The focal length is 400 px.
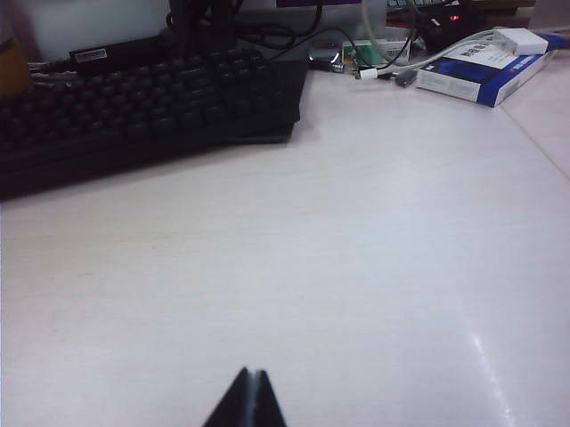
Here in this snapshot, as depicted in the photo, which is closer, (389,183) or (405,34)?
(389,183)

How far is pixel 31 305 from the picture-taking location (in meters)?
0.271

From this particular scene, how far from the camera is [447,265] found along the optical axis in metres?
0.274

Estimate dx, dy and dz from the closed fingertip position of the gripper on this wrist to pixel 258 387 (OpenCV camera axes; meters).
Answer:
(-0.009, 0.055, 0.122)

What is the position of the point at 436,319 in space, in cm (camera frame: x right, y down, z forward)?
(8.6, 6.3, 24.2)

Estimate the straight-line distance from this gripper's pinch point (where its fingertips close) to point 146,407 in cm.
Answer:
14.9

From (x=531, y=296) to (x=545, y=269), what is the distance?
0.091 feet

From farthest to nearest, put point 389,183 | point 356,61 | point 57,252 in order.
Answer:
point 356,61
point 389,183
point 57,252

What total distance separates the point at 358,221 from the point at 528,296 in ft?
0.400

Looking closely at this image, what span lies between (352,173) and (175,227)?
161 millimetres

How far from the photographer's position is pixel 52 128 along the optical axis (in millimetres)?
376

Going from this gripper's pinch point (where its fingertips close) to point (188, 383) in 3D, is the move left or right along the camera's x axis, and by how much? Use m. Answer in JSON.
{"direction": "left", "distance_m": 0.047}

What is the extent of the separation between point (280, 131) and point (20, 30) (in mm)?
428

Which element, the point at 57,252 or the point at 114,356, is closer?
the point at 114,356

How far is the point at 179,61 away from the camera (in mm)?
452

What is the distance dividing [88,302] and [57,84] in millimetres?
395

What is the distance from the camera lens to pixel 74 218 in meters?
0.341

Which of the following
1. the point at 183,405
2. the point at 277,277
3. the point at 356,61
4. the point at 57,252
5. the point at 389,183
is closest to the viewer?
the point at 183,405

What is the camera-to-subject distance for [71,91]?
16.59 inches

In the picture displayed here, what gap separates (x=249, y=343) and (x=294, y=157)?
205mm

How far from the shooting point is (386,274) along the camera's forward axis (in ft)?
0.890

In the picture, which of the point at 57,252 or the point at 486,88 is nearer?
the point at 57,252

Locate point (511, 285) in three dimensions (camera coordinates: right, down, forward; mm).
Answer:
(139, 45, 258)

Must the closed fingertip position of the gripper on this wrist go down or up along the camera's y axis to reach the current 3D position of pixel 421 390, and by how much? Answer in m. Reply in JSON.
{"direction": "down", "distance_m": 0.053}

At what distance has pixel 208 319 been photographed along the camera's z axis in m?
0.252

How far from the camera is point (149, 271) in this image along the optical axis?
28.8 centimetres

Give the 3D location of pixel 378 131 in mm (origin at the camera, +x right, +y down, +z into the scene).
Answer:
(89, -87, 423)
